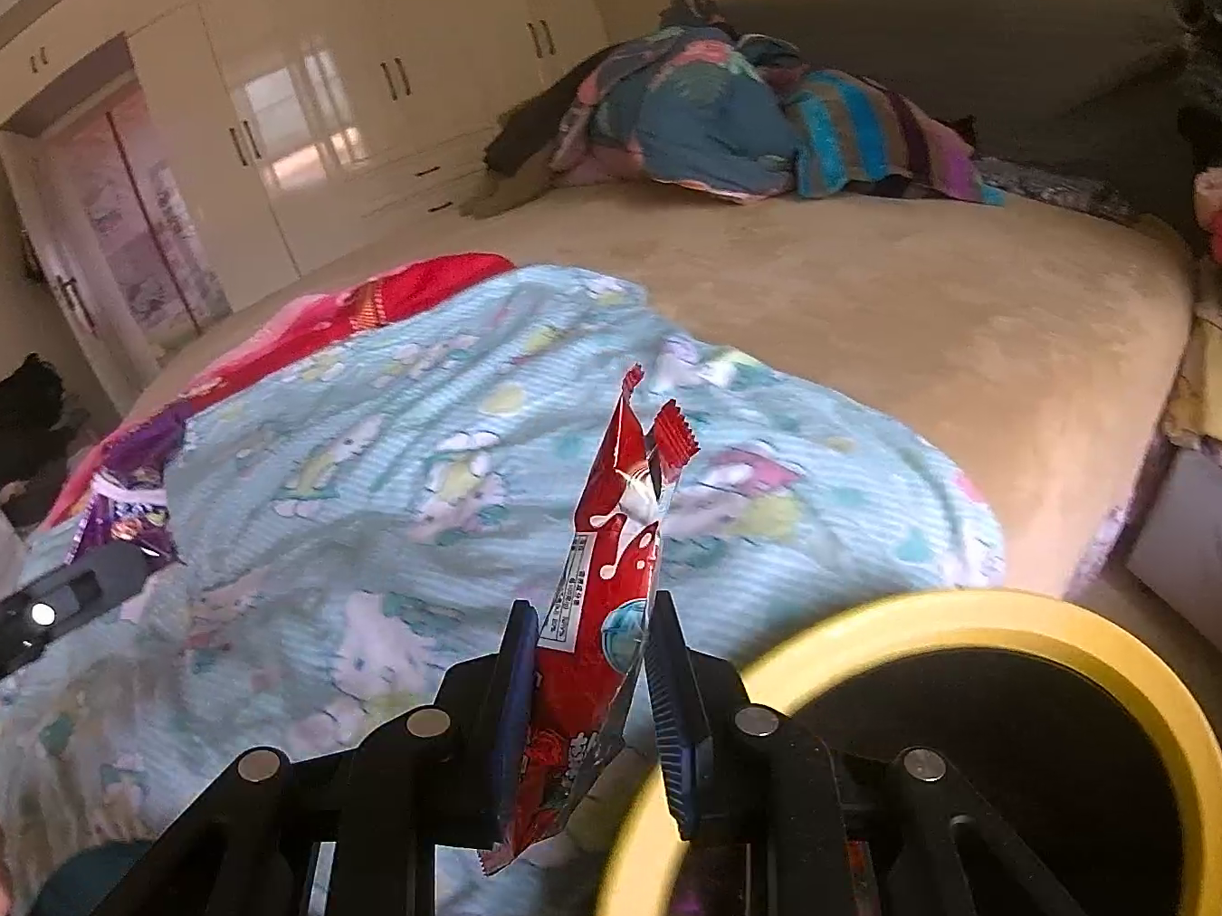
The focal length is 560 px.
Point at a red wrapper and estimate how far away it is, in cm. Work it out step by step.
Location: (590, 644)
Opposite edges: (547, 615), (643, 640)
Span in the image = √((643 − 547)² + (640 − 615)²) = 99 px
Physical span ≈ 2.1 cm
Depth = focal length × physical span / span in the image = 560 × 2.1 / 99 = 11.9 cm
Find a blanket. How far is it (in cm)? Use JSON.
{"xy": [364, 509], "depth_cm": 42.7}
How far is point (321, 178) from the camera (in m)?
2.25
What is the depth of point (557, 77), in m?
2.44
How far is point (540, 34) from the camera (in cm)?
226.8
